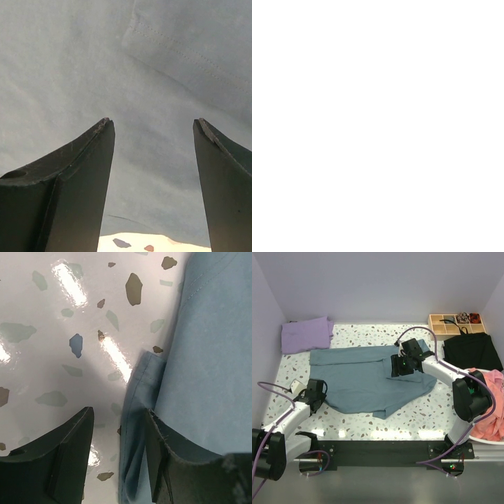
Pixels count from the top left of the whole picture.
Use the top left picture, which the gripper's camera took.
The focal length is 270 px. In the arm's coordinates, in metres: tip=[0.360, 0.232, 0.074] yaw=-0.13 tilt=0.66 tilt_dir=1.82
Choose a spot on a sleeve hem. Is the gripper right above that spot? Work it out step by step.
Sleeve hem: pixel (219, 79)
Going straight down, the gripper lands at: (176, 93)
Offset right in the picture ≈ 0.032 m
Offset up in the picture ≈ 0.013 m
Picture right, in the arm's axes = (cos(yaw), sin(yaw)) = (cos(-0.13), sin(-0.13)) = (0.992, -0.130)
Picture up, in the arm's axes = (-sin(yaw), cos(yaw)) = (0.130, 0.992)
Move = offset right * picture right + offset up * picture up = 0.032 * (0.992, -0.130) + 0.013 * (0.130, 0.992) = (0.033, 0.009) m
Target = tip + move = (0.360, 0.232) + (0.033, 0.009) = (0.393, 0.241) m
Length of the move = sqrt(0.033^2 + 0.009^2) = 0.034 m
Lined up (within 0.02 m)? 0.034 >= 0.02, so no
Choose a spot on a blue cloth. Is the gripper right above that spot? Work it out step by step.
Blue cloth: pixel (67, 24)
Going straight down, the gripper lands at: (176, 93)
Offset right in the picture ≈ -0.087 m
Offset up in the picture ≈ 0.050 m
Picture right, in the arm's axes = (cos(yaw), sin(yaw)) = (cos(-0.13), sin(-0.13)) = (0.992, -0.130)
Picture up, in the arm's axes = (-sin(yaw), cos(yaw)) = (0.130, 0.992)
Move = offset right * picture right + offset up * picture up = -0.087 * (0.992, -0.130) + 0.050 * (0.130, 0.992) = (-0.080, 0.061) m
Target = tip + move = (0.360, 0.232) + (-0.080, 0.061) = (0.280, 0.293) m
Length of the move = sqrt((-0.080)^2 + 0.061^2) = 0.101 m
Lined up (within 0.02 m)? 0.101 >= 0.02, so no
